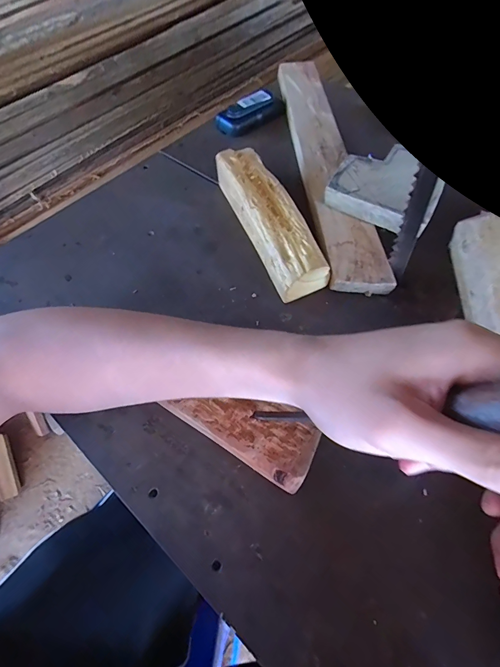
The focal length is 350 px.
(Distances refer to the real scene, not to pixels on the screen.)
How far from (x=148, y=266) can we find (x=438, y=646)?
402 mm

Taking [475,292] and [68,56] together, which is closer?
[475,292]

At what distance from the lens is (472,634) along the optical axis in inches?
8.75

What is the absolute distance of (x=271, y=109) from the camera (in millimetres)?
518

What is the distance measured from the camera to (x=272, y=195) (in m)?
0.39

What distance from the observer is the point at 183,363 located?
0.681 ft

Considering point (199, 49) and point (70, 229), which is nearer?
point (70, 229)

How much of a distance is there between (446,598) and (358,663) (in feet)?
0.24

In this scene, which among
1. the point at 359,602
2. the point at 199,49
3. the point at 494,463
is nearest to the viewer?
the point at 494,463

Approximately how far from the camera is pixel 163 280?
1.264ft

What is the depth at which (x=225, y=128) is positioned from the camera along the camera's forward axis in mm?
512

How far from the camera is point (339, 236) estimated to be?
0.37 metres

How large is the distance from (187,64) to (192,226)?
1.20 metres

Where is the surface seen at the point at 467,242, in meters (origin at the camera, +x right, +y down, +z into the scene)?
(0.134, -0.056, 0.214)

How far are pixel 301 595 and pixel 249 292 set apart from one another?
0.848ft

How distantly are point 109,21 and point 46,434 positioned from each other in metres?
1.26

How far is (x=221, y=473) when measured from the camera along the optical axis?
27.7 centimetres

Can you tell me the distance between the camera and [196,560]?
0.25 m

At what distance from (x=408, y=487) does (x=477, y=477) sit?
161 millimetres

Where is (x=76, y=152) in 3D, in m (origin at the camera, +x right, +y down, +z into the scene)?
(-0.555, -0.579, 1.110)

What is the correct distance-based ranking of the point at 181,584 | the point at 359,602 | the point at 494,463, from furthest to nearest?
1. the point at 181,584
2. the point at 359,602
3. the point at 494,463

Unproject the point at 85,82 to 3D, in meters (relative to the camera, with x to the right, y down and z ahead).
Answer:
(-0.505, -0.773, 1.069)

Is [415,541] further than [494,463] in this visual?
Yes
